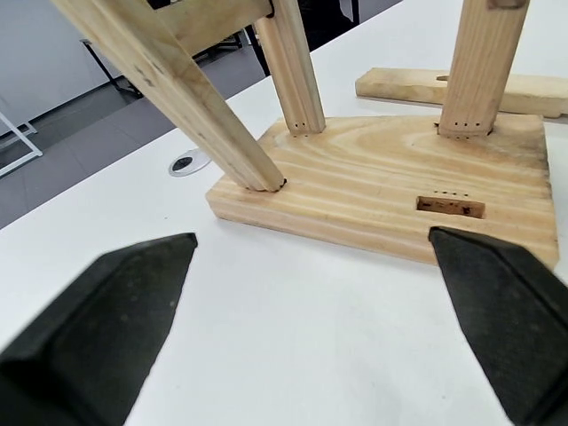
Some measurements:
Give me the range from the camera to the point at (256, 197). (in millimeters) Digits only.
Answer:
220
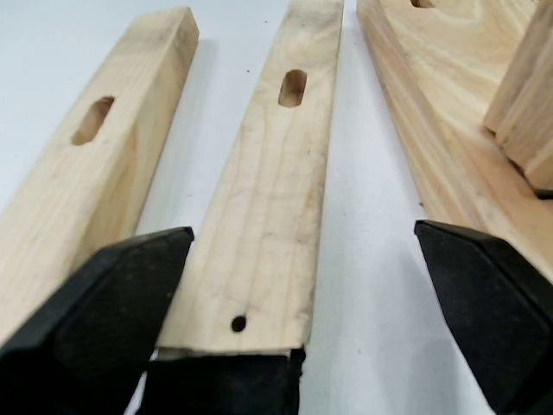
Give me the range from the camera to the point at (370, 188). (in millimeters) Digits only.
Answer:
132
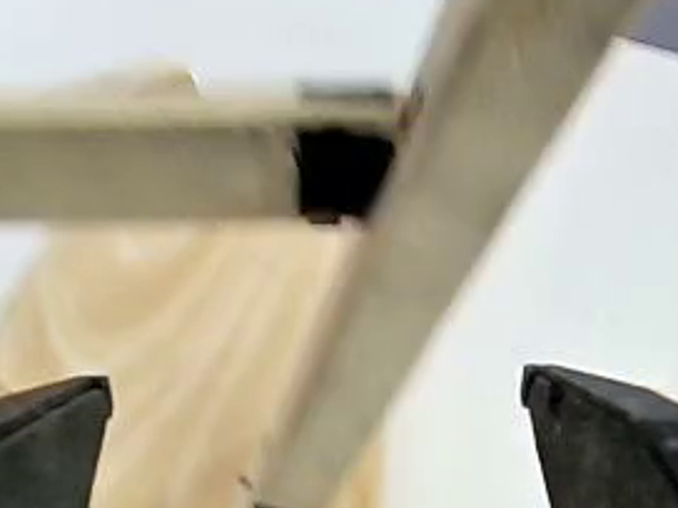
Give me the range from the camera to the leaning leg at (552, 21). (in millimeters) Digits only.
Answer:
85
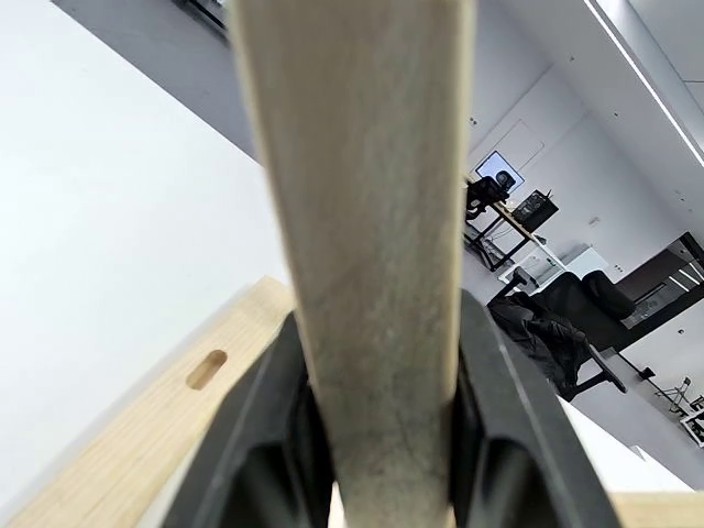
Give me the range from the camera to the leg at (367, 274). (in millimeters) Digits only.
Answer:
51
